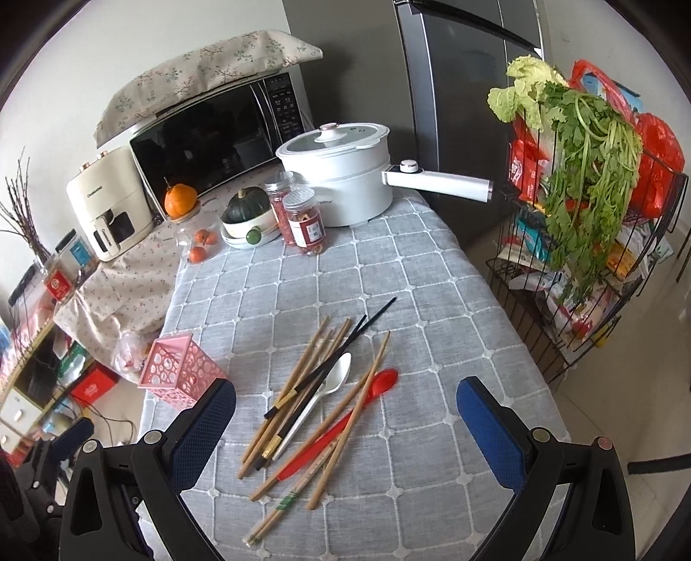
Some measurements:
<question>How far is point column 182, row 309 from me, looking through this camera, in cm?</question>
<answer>The camera sees point column 182, row 309 at a depth of 46.7 cm.</answer>
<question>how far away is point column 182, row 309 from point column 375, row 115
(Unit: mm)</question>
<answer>The distance from point column 375, row 115 to point column 182, row 309 is 700 mm.</answer>
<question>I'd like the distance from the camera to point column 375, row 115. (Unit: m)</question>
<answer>The camera is separated from point column 375, row 115 by 0.612 m.</answer>
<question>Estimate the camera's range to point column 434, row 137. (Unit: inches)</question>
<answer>From the viewpoint of this photo, point column 434, row 137 is 20.3 in away.</answer>
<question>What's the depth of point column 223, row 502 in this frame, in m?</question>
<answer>Along the camera's viewing axis, point column 223, row 502 is 0.226 m out.</answer>
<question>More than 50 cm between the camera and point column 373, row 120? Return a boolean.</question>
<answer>true</answer>
